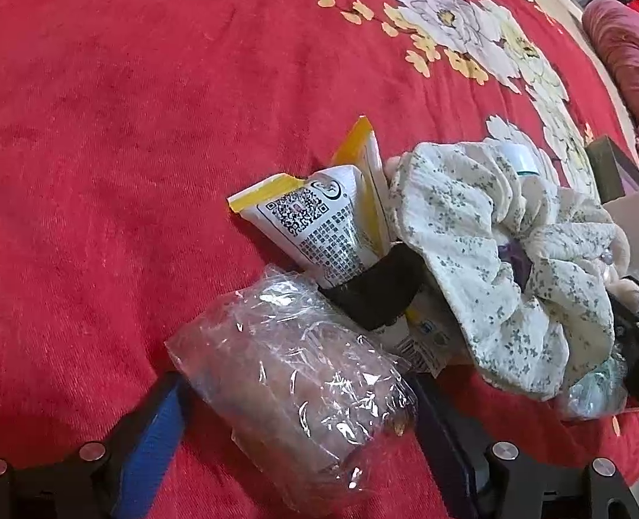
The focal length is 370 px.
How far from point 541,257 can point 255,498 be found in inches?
4.87

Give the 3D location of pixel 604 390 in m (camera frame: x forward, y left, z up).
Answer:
(0.162, -0.176, -0.076)

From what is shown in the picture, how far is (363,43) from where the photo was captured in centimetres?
19.7

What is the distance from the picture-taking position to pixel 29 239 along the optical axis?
0.300 ft

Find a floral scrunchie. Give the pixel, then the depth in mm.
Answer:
[499, 260], 112 mm

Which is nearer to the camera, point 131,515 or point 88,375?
point 131,515

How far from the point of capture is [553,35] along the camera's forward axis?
0.444 m

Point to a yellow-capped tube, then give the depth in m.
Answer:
(310, 225), 0.119 m

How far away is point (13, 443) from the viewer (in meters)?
0.070

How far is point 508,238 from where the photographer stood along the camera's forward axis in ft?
0.403

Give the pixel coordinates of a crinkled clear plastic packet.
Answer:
[304, 396]

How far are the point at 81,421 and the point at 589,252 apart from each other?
0.599 ft

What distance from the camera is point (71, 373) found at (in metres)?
0.087

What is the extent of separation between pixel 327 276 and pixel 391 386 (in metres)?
0.042

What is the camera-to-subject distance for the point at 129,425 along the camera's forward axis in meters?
0.076

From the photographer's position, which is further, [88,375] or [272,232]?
[272,232]

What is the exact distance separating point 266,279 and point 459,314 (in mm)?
60

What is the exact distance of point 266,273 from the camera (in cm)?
12.2

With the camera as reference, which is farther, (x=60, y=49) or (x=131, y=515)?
(x=60, y=49)

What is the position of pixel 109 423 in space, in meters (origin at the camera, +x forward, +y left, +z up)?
(0.087, 0.062, -0.048)
